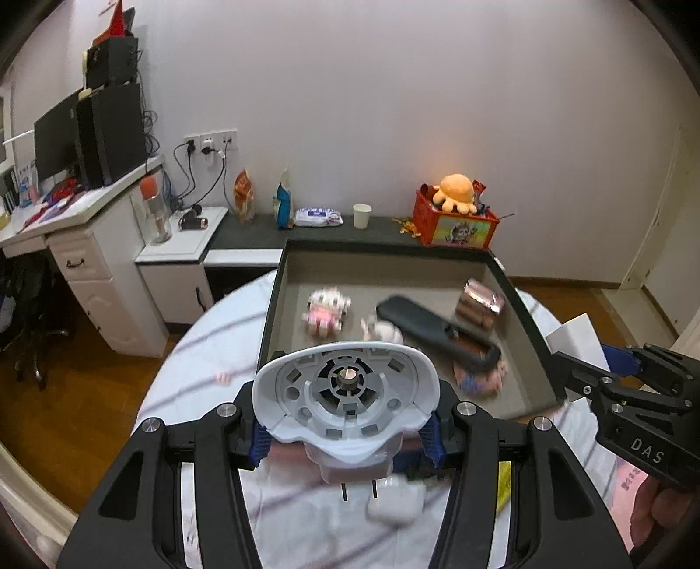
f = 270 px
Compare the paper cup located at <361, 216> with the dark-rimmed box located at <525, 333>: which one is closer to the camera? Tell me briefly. The dark-rimmed box, by the look of it.
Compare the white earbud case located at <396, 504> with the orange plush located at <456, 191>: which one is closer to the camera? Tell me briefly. The white earbud case, by the look of it.
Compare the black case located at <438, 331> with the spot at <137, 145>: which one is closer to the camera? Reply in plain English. The black case located at <438, 331>, by the look of it.
